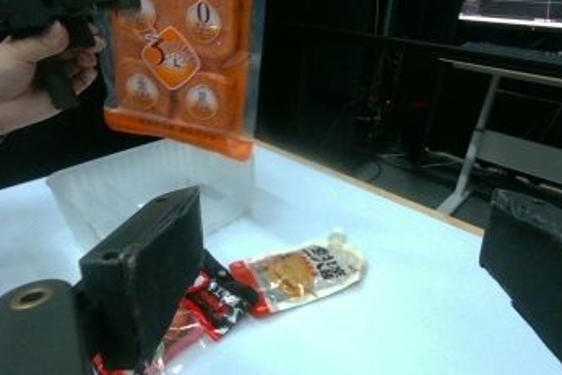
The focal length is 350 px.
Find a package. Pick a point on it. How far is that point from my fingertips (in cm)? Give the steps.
Where the fingertips would meet: pixel (334, 211), depth ~ 11.2 cm
Package: pixel (181, 56), depth ~ 35.8 cm
Forward = object depth - fingertip depth = 35.8 - 11.2 = 24.6 cm
Right of the fingertips ~ -13.6 cm
Down from the fingertips ~ -14.4 cm
Total distance = sqrt(forward**2 + right**2 + down**2) = sqrt(24.6**2 + (-13.6)**2 + (-14.4)**2) = 31.6 cm
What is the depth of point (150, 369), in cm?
31.2
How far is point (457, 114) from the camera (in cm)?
201.6
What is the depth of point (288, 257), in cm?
43.6
